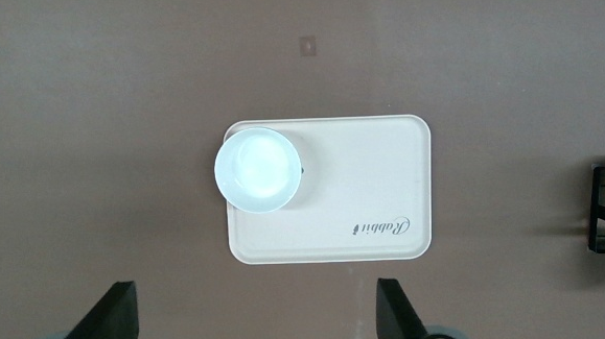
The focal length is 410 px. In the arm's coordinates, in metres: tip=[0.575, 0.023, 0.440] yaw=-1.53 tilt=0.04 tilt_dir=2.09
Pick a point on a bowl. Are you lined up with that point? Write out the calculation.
Bowl: pixel (258, 166)
Where the gripper would land: (287, 148)
Gap right in the image ≈ -0.043 m
Gap up in the image ≈ -0.028 m
Image right, in the arm's axes = (cos(yaw), sin(yaw)) = (cos(-1.53), sin(-1.53)) = (0.041, -0.999)
Image up, in the arm's axes = (-sin(yaw), cos(yaw)) = (0.999, 0.041)
Move = gap right × image right + gap up × image up = -0.043 × (0.041, -0.999) + (-0.028) × (0.999, 0.041) = (-0.030, 0.042) m
New position = tip + move = (0.575, 0.023) + (-0.030, 0.042) = (0.545, 0.065) m
Distance to move = √((-0.030)² + 0.042²) = 0.052 m
Lined up (within 0.02 m)? 0.052 ≥ 0.02, so no
